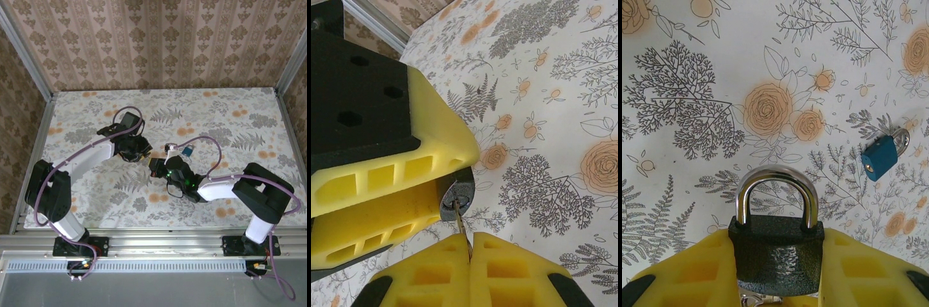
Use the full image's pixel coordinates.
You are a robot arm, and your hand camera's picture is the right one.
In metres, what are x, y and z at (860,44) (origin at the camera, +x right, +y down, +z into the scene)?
(0.072, -0.092, 0.209)

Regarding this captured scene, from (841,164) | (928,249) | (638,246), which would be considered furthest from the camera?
(928,249)

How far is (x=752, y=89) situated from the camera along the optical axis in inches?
6.95

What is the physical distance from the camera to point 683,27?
5.65 inches

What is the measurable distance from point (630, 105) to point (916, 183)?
0.337 m

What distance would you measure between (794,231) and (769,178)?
0.068 ft

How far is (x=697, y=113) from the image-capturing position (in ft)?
0.537

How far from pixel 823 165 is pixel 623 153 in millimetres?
162

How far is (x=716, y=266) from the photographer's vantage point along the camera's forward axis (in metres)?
0.070

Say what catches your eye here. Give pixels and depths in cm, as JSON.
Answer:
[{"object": "floral table cover", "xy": [666, 76], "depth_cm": 14.8}, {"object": "black padlock", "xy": [776, 245], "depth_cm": 8.1}, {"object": "blue padlock", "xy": [880, 158], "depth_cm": 25.1}]

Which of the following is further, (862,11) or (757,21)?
(862,11)

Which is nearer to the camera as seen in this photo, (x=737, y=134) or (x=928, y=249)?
(x=737, y=134)

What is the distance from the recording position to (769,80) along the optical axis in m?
0.180

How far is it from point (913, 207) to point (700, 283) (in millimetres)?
356

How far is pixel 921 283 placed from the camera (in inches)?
2.29

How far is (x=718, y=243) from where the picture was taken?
0.266ft

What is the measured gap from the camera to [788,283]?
8.6 cm

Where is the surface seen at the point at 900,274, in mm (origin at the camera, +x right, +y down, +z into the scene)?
(31, 30, 61)
